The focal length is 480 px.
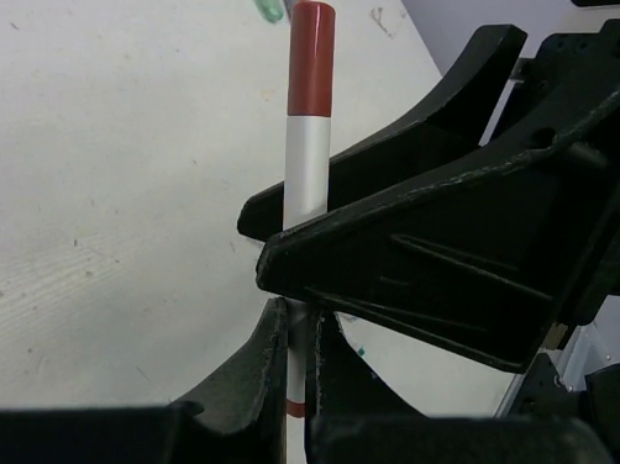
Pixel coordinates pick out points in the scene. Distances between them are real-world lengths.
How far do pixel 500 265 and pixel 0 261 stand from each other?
0.236 meters

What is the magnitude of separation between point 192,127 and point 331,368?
29.3 cm

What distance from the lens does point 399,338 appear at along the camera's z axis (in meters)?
0.419

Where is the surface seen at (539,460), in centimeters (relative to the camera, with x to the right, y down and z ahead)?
(1.5, 1.5, 3.1)

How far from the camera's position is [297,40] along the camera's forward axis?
0.129 metres

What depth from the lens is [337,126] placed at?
18.37 inches

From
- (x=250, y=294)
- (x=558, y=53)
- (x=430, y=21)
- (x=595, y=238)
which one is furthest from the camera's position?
(x=430, y=21)

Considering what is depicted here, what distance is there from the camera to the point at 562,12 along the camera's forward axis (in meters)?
0.596

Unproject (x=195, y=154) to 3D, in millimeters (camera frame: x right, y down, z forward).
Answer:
(-80, -55, 345)

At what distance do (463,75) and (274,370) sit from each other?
0.418 ft

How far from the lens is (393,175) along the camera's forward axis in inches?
6.60

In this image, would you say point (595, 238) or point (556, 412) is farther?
point (556, 412)

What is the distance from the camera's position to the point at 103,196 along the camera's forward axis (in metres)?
0.291

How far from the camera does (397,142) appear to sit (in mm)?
164

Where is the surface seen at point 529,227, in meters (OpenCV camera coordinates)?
(0.062, -0.001, 0.132)

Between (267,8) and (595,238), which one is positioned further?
(267,8)

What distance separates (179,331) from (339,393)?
231mm

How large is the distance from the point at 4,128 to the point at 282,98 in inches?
8.74

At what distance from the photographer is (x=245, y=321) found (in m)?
0.325

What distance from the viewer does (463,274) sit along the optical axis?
13.3cm

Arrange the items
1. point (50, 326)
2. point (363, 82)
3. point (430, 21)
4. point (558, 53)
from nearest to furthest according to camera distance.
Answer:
point (558, 53)
point (50, 326)
point (363, 82)
point (430, 21)

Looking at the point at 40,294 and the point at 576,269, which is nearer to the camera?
the point at 576,269

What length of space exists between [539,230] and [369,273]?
5.0cm
